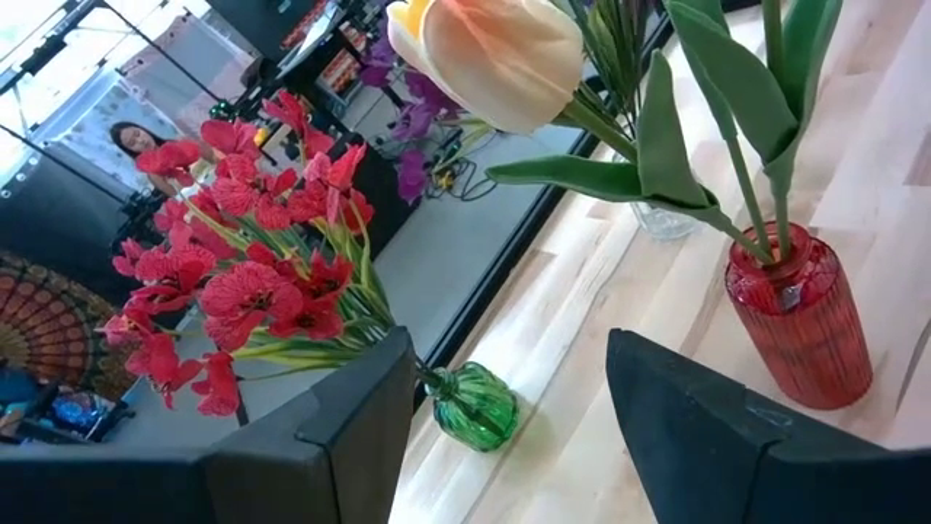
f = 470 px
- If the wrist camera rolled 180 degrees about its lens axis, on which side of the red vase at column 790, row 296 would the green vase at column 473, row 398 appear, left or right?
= right
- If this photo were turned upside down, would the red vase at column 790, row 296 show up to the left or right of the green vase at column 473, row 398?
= left
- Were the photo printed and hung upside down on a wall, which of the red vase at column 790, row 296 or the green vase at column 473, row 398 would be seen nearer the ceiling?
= the green vase
